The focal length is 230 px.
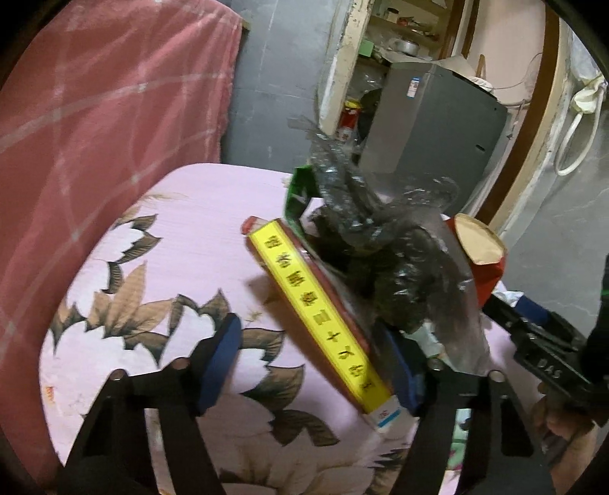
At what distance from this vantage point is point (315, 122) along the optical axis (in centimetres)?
48.6

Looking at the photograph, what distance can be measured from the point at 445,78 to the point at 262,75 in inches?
28.89

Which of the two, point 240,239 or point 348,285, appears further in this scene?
point 240,239

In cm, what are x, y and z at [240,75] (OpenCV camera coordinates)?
(-14.9, -41.3, 39.8)

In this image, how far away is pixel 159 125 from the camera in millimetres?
200

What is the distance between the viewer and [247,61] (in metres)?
0.374

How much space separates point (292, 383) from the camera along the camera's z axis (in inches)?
4.50

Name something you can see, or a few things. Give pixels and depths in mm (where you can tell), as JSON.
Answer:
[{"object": "red checked cloth", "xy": [95, 107]}, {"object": "pink flowered tablecloth", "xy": [183, 236], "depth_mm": 176}, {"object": "long yellow box", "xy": [316, 308], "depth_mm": 111}]

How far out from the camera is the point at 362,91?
1.274m

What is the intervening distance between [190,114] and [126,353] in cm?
31.6

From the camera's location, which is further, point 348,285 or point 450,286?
point 348,285

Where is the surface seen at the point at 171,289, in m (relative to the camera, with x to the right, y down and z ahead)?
(-0.091, 0.022, 0.139)

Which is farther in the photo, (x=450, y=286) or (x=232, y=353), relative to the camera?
(x=232, y=353)

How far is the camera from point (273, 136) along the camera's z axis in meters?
0.512

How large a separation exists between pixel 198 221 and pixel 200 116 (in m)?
0.230

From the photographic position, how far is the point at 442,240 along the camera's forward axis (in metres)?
0.068

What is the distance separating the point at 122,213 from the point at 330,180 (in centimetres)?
21.0

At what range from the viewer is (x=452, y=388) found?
5.8cm
